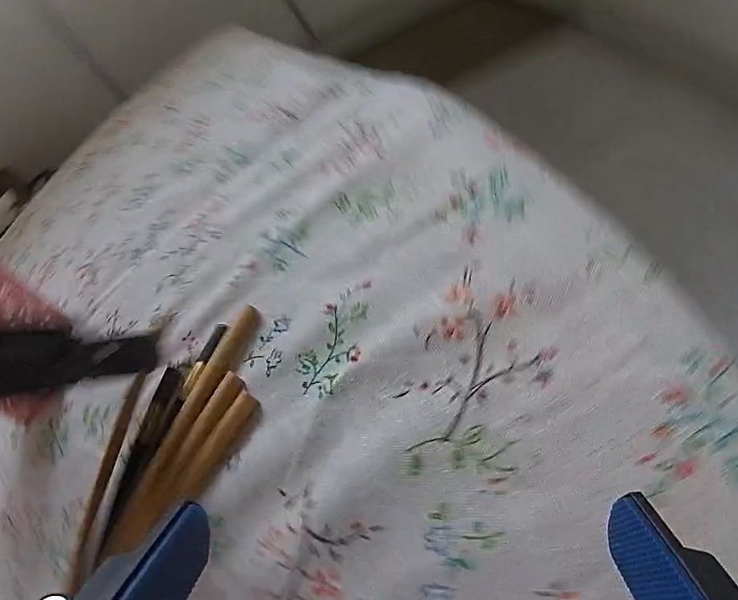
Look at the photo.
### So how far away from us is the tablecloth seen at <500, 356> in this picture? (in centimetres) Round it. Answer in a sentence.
It's about 16 cm away.

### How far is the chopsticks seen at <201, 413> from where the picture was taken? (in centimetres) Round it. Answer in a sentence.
I'd estimate 21 cm.

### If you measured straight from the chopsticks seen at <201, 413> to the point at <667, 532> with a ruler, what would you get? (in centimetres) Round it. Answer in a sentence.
I'd say 19 cm.

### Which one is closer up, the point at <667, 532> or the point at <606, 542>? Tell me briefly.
Closer: the point at <667, 532>

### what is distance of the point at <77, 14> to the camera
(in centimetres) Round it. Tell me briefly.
74 cm from the camera.

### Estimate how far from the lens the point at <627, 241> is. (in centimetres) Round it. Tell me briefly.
About 17 cm.

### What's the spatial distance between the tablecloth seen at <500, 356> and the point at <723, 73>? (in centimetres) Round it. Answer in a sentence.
I get 68 cm.

